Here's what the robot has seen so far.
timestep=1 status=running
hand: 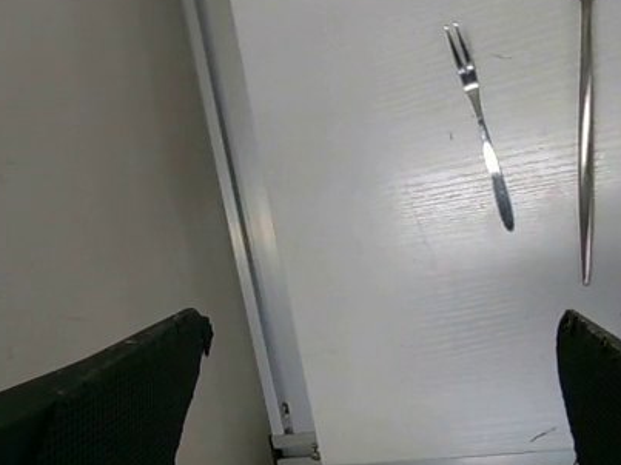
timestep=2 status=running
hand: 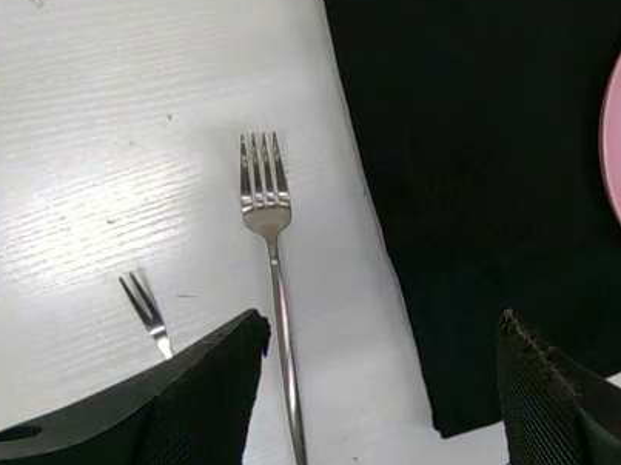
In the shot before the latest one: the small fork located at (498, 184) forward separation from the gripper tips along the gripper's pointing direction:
18.8 cm.
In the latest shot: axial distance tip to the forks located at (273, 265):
13.0 cm.
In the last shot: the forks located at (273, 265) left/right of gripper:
Left.
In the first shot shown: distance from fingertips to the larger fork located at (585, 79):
25.8 cm.
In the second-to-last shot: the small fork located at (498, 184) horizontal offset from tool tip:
Right: 6.4 cm.
